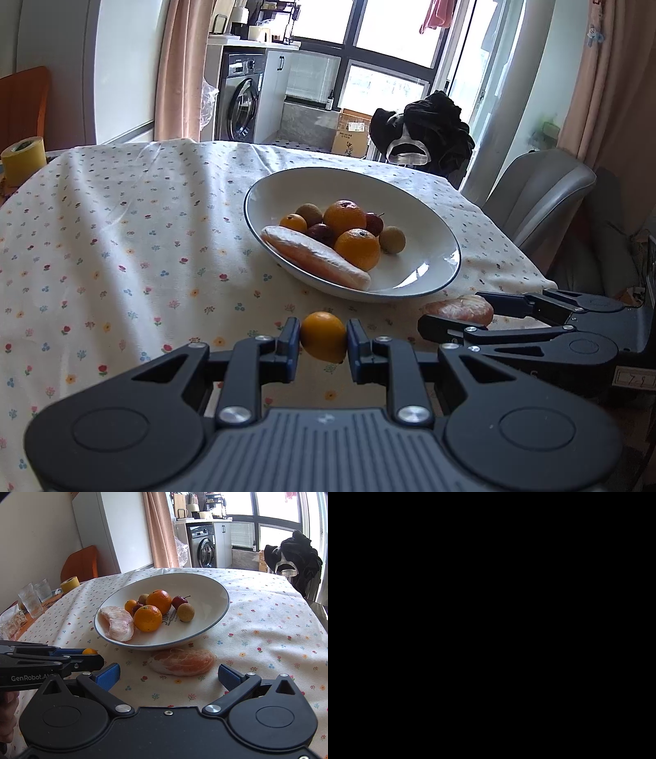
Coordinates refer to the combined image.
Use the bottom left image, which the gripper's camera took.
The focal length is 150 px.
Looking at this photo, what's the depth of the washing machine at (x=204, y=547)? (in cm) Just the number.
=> 163.2
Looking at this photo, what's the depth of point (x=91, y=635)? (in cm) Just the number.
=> 24.2
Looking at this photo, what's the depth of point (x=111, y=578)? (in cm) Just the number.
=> 51.0
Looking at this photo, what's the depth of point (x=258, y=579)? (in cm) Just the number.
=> 32.1
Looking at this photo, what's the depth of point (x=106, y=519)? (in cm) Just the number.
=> 75.0
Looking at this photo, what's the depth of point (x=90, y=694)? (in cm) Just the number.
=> 6.6
